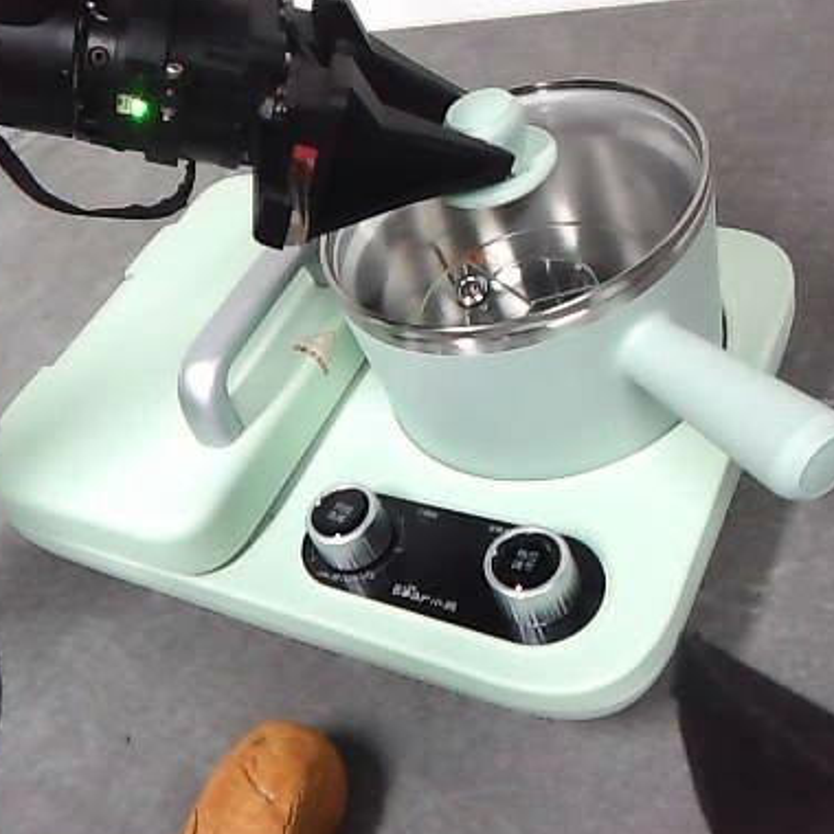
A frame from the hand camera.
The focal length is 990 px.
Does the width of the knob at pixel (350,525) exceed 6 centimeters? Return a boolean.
false
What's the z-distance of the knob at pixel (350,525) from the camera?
41.2 centimeters
